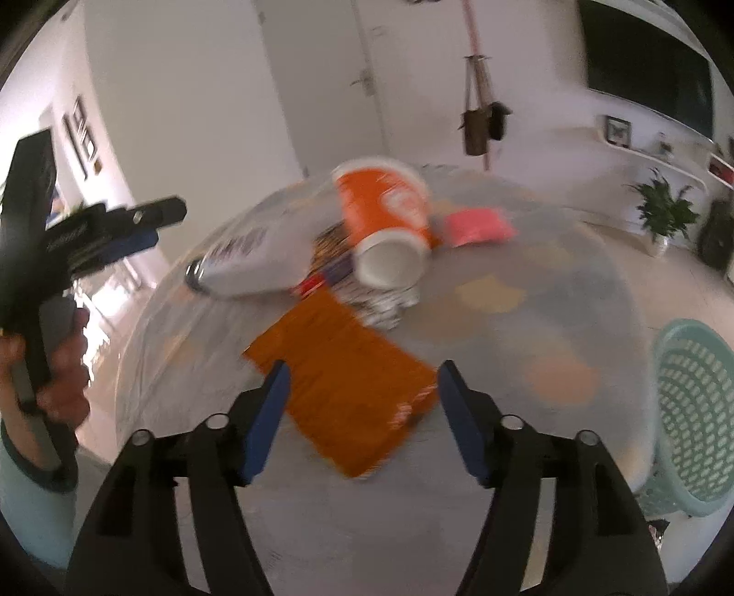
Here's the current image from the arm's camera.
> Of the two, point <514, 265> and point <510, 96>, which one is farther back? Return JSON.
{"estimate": "point <510, 96>"}
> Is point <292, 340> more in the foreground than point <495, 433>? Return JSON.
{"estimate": false}
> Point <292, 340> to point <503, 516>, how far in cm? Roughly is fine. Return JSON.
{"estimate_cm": 16}
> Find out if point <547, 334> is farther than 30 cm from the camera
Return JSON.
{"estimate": false}
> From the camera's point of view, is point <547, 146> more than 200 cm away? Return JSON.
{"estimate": false}
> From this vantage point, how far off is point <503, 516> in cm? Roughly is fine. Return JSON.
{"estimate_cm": 4}
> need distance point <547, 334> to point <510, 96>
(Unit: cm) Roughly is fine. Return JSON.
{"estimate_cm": 169}
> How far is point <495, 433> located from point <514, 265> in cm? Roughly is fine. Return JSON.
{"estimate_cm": 20}
